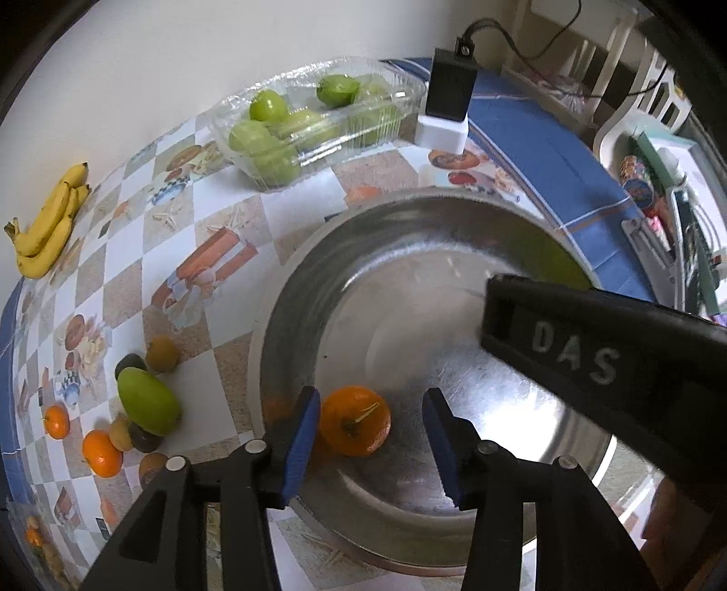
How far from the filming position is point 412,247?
0.188 m

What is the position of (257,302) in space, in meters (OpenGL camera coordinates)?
(-0.077, 0.012, -0.184)

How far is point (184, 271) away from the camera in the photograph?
0.193 metres

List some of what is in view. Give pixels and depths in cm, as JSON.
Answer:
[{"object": "white block", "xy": [440, 134], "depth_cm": 21.1}, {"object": "large steel bowl", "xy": [318, 282], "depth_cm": 16.7}, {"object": "green mango", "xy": [148, 400], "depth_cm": 13.1}, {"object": "orange", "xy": [355, 428], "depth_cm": 12.7}]

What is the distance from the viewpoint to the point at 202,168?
232mm

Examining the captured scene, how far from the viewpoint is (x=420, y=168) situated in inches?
8.68

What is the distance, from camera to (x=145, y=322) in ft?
0.593

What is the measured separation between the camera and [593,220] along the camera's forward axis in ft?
0.670

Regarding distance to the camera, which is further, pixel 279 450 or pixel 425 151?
pixel 425 151

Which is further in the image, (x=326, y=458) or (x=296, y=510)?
(x=326, y=458)

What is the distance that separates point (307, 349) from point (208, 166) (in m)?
0.238

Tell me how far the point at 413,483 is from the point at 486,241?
0.170 m

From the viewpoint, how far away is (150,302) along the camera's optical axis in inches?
7.32

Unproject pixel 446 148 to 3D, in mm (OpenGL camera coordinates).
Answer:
(75, 165, -226)

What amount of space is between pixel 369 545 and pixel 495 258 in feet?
0.657

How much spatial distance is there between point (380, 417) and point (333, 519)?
6.2cm

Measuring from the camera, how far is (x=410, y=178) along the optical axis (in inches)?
8.50

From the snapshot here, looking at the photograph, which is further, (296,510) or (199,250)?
(199,250)
